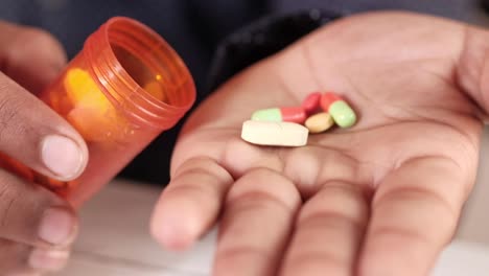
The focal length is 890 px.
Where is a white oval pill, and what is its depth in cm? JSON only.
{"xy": [274, 133], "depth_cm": 23.4}
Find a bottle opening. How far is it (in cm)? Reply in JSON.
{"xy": [140, 72], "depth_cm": 25.4}
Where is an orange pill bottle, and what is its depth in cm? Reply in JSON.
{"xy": [117, 98], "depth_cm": 22.9}
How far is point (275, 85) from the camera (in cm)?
26.9
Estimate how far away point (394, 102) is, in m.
0.248
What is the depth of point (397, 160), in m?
0.221
